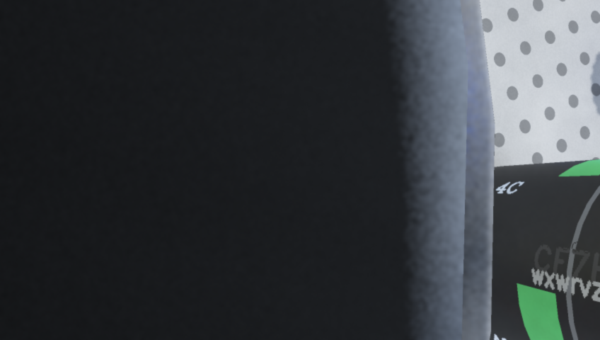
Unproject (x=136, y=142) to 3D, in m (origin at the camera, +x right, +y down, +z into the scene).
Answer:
(-0.001, 0.000, 0.003)

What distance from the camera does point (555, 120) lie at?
0.180m

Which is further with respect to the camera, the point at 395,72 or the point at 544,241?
the point at 544,241

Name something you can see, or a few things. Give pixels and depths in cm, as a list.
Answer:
- can (245,170): 0.4 cm

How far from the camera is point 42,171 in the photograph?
0.003 metres

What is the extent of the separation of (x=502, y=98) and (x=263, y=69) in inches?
7.49

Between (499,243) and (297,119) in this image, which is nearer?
(297,119)

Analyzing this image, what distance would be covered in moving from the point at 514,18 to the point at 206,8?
205 mm

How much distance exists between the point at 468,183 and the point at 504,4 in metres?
0.202

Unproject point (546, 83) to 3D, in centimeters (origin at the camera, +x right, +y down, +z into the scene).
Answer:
(10.6, -3.7, 17.9)

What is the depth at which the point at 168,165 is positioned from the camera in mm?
4

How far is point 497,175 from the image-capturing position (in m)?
0.135

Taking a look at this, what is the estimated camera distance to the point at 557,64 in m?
0.182

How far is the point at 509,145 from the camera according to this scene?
0.172m

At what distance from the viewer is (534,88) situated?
17.7 centimetres

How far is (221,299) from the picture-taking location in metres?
0.004
